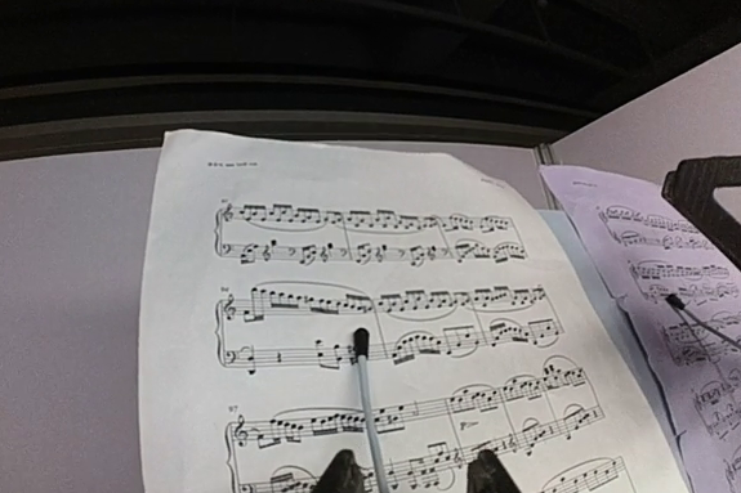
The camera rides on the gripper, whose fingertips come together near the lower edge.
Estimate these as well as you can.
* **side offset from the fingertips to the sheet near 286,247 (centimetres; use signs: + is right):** -5.3
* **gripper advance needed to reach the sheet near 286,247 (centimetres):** 9.5
